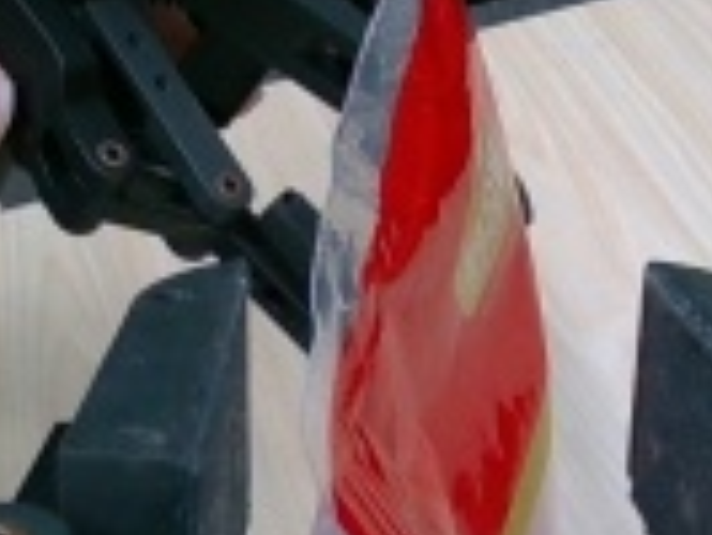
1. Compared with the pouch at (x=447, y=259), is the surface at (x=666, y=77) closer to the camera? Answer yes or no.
no
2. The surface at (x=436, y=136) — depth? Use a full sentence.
The surface at (x=436, y=136) has a depth from the camera of 15.9 cm.
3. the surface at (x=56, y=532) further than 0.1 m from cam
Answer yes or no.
no
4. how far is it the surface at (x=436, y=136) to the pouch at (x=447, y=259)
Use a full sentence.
distance from the surface at (x=436, y=136) to the pouch at (x=447, y=259) is roughly 1.8 cm
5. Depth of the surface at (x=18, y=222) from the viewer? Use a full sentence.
The surface at (x=18, y=222) lies at roughly 44.2 cm from the camera.
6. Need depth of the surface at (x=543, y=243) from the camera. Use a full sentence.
The camera is separated from the surface at (x=543, y=243) by 41.2 cm.
